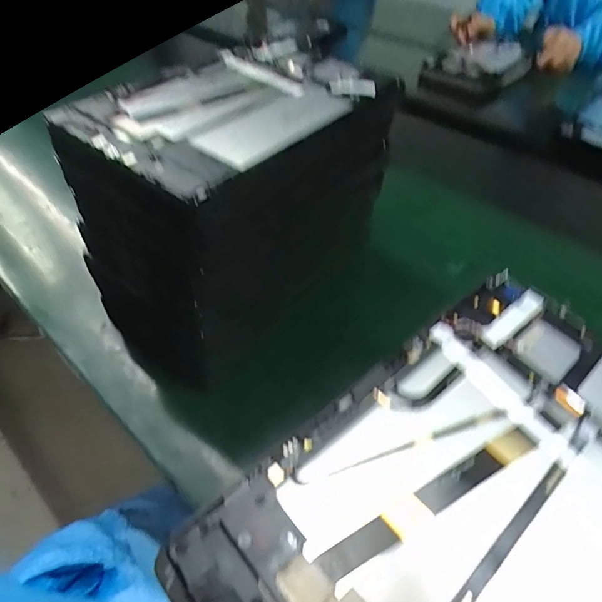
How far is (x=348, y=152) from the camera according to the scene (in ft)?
1.211

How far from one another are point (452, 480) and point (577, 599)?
0.192ft

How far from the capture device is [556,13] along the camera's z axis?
4.187 ft

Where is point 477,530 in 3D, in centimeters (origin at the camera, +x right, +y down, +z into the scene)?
(7.2, 9.4, 17.9)

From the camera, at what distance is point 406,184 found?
1.620 ft

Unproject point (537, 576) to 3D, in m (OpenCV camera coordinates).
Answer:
(0.092, 0.107, 0.170)

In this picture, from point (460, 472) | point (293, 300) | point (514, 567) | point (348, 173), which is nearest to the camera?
point (514, 567)

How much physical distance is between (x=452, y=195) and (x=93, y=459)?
1.446 meters

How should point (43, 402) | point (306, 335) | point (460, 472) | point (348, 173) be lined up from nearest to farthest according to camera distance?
point (460, 472) → point (348, 173) → point (306, 335) → point (43, 402)

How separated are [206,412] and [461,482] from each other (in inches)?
15.88

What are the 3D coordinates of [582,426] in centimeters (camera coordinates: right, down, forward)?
(13.6, 6.1, 21.1)

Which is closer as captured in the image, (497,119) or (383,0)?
(497,119)

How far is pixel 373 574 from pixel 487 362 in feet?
0.398

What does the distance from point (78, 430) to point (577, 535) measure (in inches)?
60.89

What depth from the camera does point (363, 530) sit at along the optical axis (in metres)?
0.175

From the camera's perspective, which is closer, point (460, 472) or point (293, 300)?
point (460, 472)

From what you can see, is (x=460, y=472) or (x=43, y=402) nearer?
(x=460, y=472)

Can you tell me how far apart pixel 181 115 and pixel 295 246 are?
0.148m

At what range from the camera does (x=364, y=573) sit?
0.542 ft

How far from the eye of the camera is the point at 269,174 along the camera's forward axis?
11.49 inches

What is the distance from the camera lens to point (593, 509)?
0.188m

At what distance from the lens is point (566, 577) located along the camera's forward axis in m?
0.172

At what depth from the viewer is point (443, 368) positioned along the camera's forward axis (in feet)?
0.752
